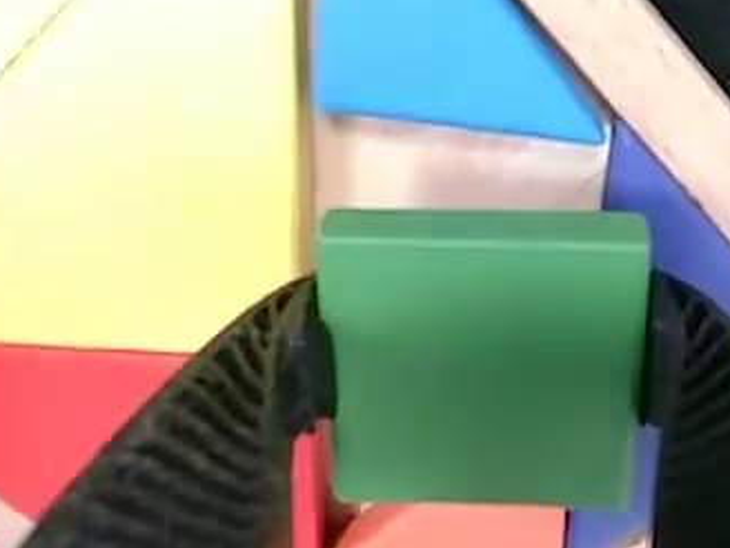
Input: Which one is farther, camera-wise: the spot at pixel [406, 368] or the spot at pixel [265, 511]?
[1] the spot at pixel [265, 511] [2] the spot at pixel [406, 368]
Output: 2
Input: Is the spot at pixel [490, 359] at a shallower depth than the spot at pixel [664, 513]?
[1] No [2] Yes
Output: 1
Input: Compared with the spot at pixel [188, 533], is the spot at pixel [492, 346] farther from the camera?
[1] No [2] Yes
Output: 2
